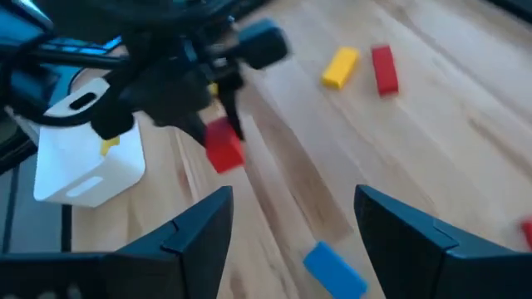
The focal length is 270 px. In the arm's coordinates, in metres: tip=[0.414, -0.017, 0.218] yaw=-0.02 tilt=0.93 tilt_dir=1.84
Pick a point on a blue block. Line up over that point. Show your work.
Blue block: pixel (338, 277)
Spot straight below the gripper: (353, 263)
Offset right in the picture ~ -0.014 m
Offset up in the picture ~ -0.016 m
Picture right, in the arm's axes = (cos(yaw), sin(yaw)) = (cos(-0.02), sin(-0.02)) = (1.000, -0.020)
Picture up, in the arm's axes = (-sin(yaw), cos(yaw)) = (0.020, 1.000)
Move = offset right * picture right + offset up * picture up = -0.014 * (1.000, -0.020) + (-0.016) * (0.020, 1.000) = (-0.014, -0.016) m
New position = tip + move = (0.414, -0.017) + (-0.014, -0.016) = (0.400, -0.033) m
Length of the move = sqrt((-0.014)**2 + (-0.016)**2) = 0.021 m
Lined up already (within 0.02 m)? 0.021 >= 0.02, so no
